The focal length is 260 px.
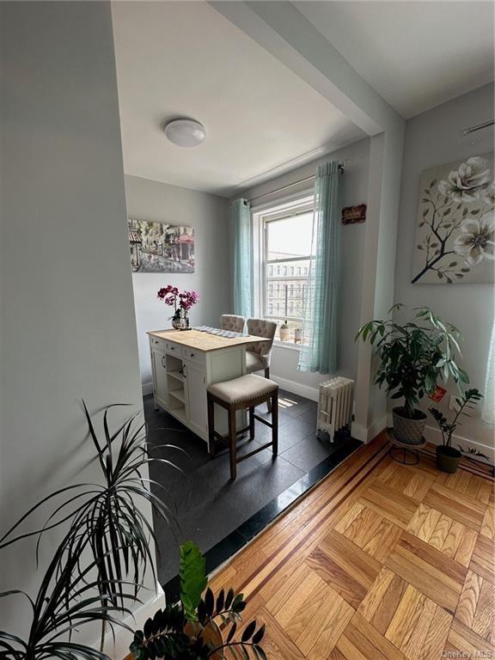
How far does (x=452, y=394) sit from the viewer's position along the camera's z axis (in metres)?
2.00

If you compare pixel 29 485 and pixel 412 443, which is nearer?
pixel 29 485

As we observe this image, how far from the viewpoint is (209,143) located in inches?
89.4

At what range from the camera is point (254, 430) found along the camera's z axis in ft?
7.84

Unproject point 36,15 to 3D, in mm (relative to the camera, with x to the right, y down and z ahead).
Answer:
(-551, -822, 671)

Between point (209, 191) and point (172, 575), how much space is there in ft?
12.3

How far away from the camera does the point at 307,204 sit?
2969 millimetres

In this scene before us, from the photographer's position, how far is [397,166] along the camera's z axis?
203 cm

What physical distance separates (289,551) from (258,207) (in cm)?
333

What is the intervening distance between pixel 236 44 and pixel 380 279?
5.61 ft

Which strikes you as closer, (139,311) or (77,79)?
(77,79)

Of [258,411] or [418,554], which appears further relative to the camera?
[258,411]

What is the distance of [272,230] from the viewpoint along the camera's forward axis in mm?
3469

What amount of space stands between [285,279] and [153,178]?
1.99 metres

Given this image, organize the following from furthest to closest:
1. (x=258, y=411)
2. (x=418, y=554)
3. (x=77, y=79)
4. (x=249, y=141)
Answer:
(x=258, y=411), (x=249, y=141), (x=418, y=554), (x=77, y=79)

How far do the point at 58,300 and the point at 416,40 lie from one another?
2155 millimetres

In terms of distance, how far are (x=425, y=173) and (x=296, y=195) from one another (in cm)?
127

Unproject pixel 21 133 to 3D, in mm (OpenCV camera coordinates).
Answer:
(-593, -516, 676)

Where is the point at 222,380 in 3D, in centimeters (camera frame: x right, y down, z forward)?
(-20, 40, 204)

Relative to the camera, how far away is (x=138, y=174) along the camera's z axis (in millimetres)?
2910

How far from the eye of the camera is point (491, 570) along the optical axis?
47.9 inches

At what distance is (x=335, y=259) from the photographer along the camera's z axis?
95.6 inches

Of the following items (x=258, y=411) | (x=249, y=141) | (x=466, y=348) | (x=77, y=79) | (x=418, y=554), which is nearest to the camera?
(x=77, y=79)
